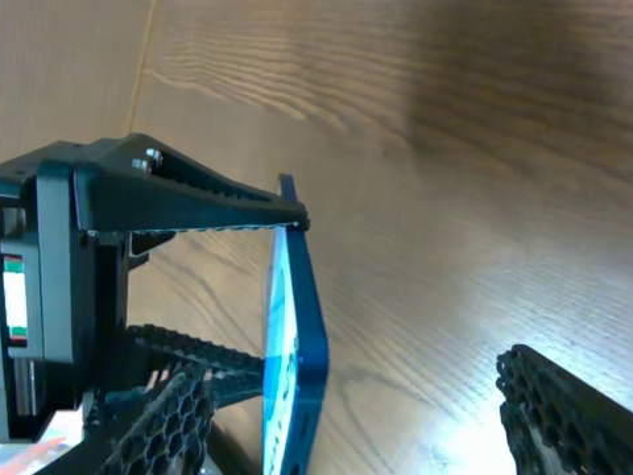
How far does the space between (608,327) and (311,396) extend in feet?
0.730

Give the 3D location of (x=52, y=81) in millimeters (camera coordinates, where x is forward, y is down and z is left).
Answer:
(665, -238, 400)

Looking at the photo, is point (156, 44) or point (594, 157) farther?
point (156, 44)

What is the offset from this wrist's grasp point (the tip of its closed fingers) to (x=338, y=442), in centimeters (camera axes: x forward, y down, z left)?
(29.3, 15.2, -1.5)

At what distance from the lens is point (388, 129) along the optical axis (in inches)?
14.22

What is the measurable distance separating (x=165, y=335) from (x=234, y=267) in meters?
0.305

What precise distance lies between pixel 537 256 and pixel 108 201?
0.821 feet

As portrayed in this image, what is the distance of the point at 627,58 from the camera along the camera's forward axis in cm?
23.8

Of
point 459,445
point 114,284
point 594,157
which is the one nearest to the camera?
point 114,284

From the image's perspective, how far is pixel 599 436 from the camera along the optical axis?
60 mm

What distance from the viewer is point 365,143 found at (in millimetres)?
379

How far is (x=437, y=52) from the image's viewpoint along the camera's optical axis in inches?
13.01

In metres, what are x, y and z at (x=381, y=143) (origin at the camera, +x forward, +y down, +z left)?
(0.367, -0.081, -0.057)

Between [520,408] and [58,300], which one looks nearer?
[520,408]

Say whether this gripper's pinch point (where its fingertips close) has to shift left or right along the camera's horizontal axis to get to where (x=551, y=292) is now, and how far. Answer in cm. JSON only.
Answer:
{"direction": "right", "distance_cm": 14.5}

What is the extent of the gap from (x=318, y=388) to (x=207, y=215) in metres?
0.075

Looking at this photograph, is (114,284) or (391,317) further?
(391,317)

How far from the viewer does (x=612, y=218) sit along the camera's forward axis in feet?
0.789

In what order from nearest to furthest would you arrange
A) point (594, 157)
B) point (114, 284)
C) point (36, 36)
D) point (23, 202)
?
point (23, 202), point (114, 284), point (594, 157), point (36, 36)

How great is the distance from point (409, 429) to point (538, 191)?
0.672 feet

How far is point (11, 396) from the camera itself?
0.149 m

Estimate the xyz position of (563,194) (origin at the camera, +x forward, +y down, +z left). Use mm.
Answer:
(261, -27, -156)

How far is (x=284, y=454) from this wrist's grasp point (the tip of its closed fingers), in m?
0.027

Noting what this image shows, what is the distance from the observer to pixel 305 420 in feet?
0.335

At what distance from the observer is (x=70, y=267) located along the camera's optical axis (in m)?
0.134

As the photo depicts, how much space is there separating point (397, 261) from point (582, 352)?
5.74 inches

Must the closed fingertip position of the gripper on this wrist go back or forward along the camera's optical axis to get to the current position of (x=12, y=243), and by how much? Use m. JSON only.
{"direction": "forward", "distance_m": 0.035}
